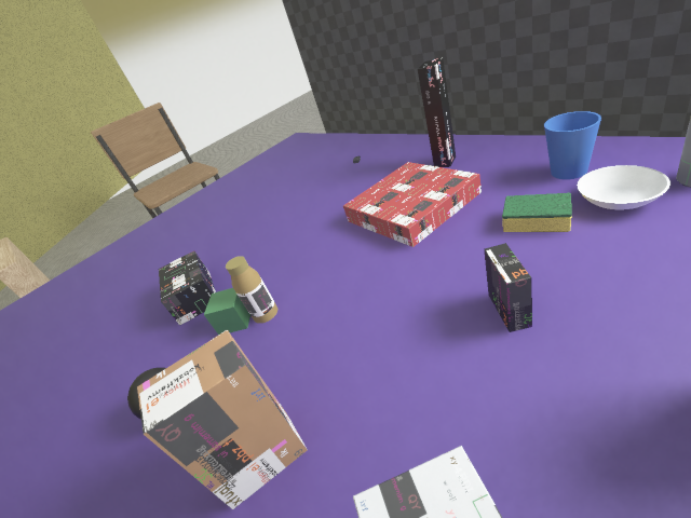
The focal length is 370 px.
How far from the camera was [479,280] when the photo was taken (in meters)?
0.520

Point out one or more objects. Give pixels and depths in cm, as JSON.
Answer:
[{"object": "box", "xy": [219, 420], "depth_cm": 32.1}, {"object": "sponge", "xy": [538, 213], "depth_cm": 54.6}, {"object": "bottle", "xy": [252, 290], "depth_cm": 54.9}]

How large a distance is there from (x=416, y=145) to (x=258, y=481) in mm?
830

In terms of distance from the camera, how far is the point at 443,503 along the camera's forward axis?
0.622ft

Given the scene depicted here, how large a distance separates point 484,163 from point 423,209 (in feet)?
0.804

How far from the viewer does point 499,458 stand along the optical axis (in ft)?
1.110

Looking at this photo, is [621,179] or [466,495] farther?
[621,179]

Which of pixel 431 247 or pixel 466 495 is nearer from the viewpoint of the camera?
pixel 466 495

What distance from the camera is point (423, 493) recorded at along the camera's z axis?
19.6 centimetres

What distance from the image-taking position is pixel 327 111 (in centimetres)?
142.9

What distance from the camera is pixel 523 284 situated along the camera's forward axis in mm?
395

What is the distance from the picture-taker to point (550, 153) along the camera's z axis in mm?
642

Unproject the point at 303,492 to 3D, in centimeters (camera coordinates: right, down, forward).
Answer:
(-4.1, 23.0, 36.5)

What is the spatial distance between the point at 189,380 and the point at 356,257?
1.252 ft

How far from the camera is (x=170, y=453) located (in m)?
0.307

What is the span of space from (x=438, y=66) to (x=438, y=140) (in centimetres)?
14.2

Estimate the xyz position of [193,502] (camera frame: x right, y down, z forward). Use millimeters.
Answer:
(-159, 256, 391)

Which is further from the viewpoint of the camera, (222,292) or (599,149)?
(599,149)
